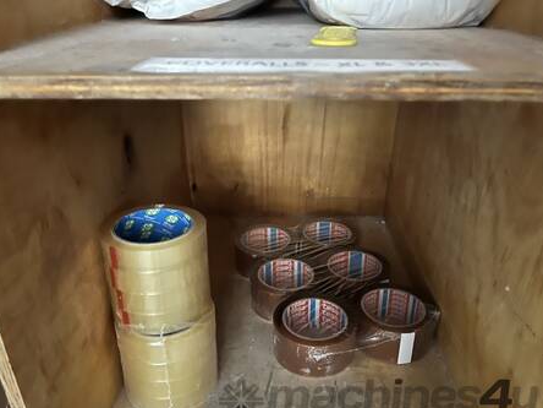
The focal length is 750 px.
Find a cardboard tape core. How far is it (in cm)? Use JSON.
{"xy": [153, 224], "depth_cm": 76.1}
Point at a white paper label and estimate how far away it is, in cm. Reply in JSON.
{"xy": [294, 65], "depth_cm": 54.9}
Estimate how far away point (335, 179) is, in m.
1.123
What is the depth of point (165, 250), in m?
0.699
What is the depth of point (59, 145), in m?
0.670
